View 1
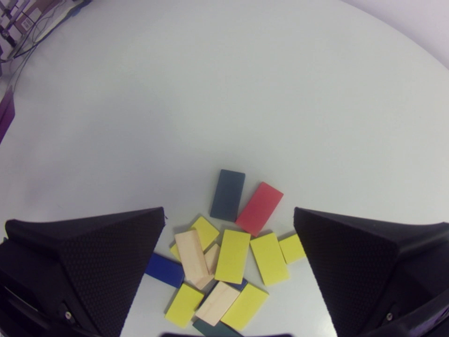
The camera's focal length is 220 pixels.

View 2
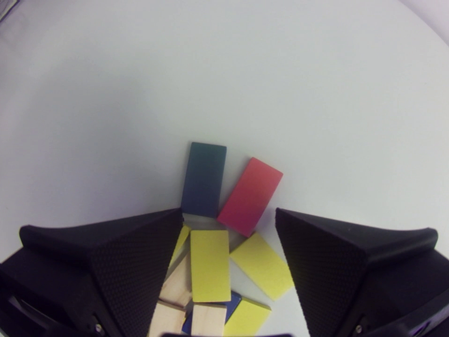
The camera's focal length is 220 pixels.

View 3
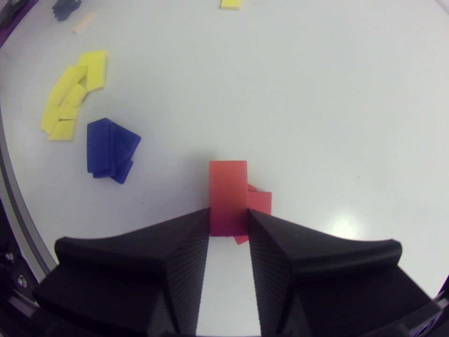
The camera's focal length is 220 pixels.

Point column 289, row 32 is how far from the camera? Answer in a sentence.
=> In camera coordinates, point column 289, row 32 has a depth of 17.8 cm.
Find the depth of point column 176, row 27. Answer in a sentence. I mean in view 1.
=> Point column 176, row 27 sits 26.8 cm from the camera.
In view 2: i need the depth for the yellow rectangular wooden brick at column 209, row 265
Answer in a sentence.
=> The range from the camera to the yellow rectangular wooden brick at column 209, row 265 is 11.0 cm.
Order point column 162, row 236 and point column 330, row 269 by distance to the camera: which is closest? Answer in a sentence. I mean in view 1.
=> Between point column 330, row 269 and point column 162, row 236, the nearer to the camera turns out to be point column 330, row 269.
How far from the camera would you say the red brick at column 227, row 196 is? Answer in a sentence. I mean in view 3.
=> Relative to the camera, the red brick at column 227, row 196 sits at a depth of 13.7 cm.
